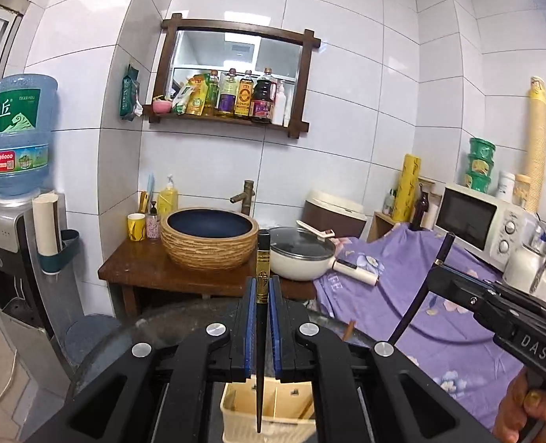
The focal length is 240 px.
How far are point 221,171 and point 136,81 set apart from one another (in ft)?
1.889

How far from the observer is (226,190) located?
1.135m

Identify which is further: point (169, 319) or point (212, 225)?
point (212, 225)

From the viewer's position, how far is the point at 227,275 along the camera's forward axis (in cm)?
83.0

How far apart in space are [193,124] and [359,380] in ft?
3.741

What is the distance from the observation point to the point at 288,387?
0.294 meters

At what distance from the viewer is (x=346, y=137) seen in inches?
45.44

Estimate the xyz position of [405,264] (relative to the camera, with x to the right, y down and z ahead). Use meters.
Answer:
(0.578, 0.186, 0.925)

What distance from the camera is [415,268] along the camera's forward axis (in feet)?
2.884

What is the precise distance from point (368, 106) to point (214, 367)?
1350mm

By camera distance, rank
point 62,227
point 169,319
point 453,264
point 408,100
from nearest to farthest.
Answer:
point 169,319, point 62,227, point 453,264, point 408,100

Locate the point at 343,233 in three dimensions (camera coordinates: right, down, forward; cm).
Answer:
(31.1, 5.4, 103.2)

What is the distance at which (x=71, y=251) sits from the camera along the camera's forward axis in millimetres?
578

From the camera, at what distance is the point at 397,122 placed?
1169 millimetres

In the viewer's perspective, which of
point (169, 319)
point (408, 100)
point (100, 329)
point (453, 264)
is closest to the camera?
point (169, 319)

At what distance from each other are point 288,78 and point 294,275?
893 millimetres

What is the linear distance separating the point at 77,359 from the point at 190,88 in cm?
114.4

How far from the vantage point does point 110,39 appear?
48.9 centimetres

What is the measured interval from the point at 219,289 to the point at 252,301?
0.700 m

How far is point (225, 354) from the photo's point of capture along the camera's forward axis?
7.0 centimetres

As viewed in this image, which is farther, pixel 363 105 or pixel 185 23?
pixel 363 105

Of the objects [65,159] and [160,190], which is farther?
[160,190]

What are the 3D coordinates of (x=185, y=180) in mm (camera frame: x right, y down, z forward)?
(-415, -194, 1083)
